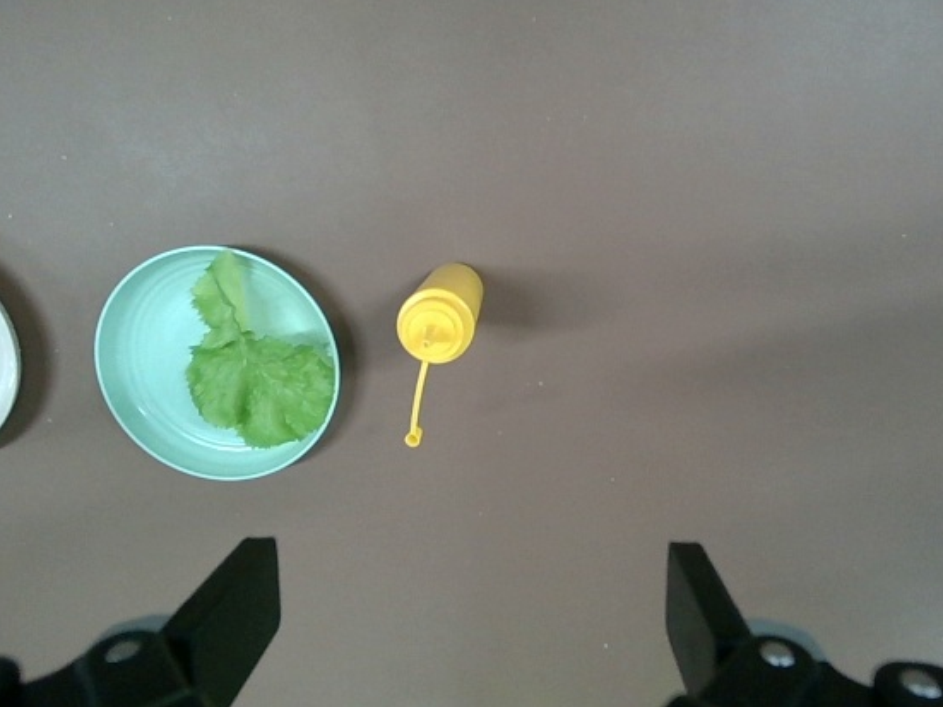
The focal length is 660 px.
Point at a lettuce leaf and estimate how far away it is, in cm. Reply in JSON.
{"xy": [266, 389], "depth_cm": 54.9}
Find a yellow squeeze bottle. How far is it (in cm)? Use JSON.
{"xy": [437, 320], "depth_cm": 40.1}
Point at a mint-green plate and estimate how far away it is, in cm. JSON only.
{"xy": [151, 326], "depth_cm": 54.8}
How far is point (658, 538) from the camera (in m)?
0.596
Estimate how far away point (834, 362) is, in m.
0.559
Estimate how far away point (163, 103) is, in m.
0.517
